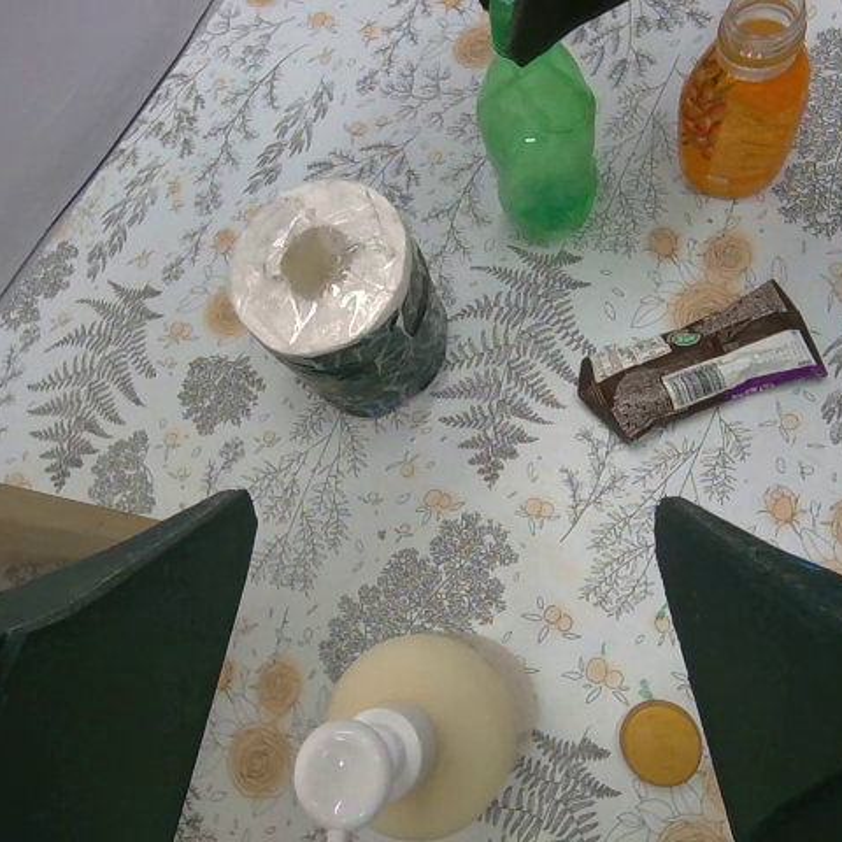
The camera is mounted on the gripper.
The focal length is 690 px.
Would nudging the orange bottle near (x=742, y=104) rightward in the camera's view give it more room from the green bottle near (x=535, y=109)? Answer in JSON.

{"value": "yes"}

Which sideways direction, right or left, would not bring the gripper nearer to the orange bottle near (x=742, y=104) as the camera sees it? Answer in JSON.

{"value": "left"}

